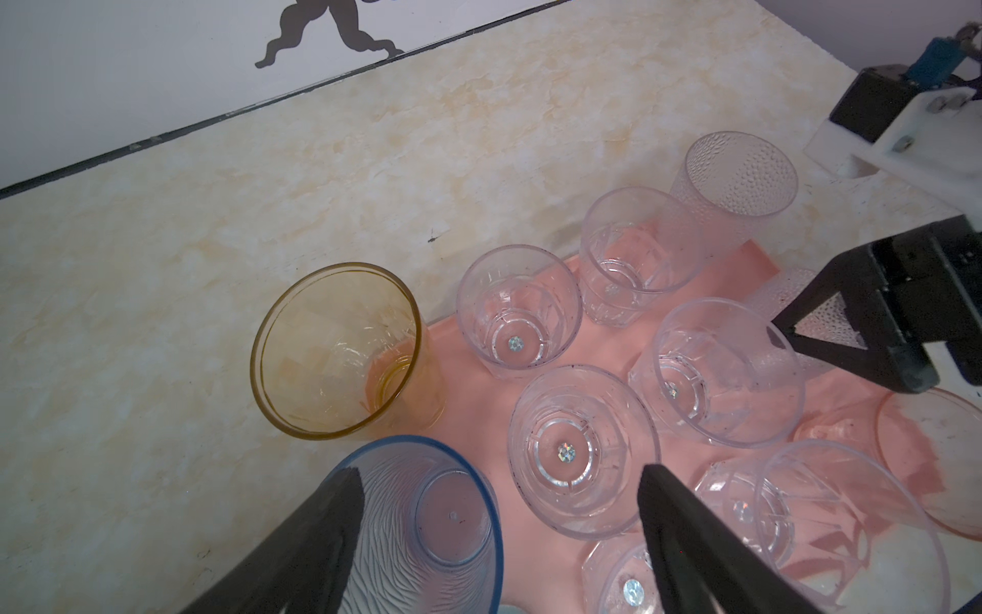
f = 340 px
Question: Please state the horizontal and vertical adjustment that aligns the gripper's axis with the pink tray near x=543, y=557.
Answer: You'd move 0.035 m right and 0.178 m down.

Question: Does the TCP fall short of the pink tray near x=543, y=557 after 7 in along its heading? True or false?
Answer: False.

